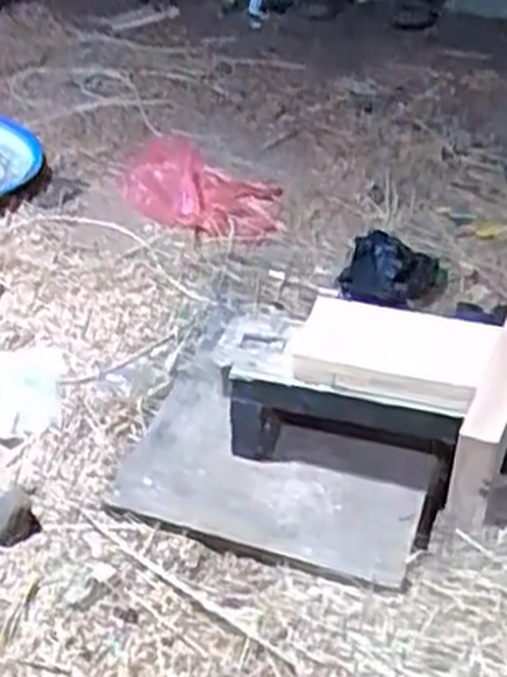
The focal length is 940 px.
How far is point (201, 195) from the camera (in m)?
1.610
